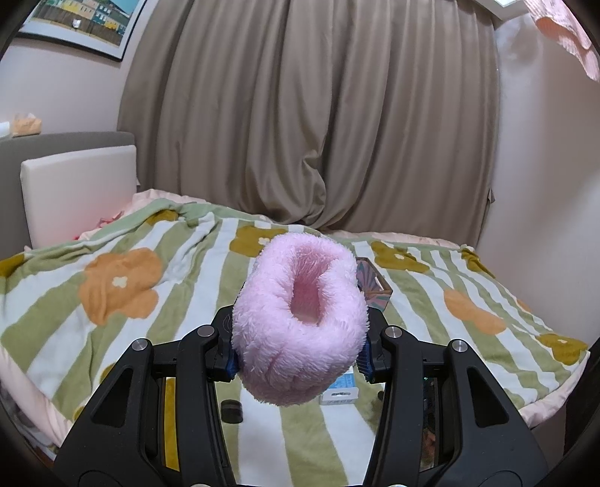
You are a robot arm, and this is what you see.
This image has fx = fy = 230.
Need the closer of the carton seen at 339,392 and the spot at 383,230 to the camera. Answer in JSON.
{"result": "carton seen at 339,392"}
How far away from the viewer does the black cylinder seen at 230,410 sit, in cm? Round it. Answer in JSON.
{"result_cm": 28}
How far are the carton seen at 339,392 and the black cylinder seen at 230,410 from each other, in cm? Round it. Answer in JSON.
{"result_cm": 19}
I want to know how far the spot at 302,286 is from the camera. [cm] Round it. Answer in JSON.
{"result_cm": 11}
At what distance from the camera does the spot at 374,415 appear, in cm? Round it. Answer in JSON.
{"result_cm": 30}
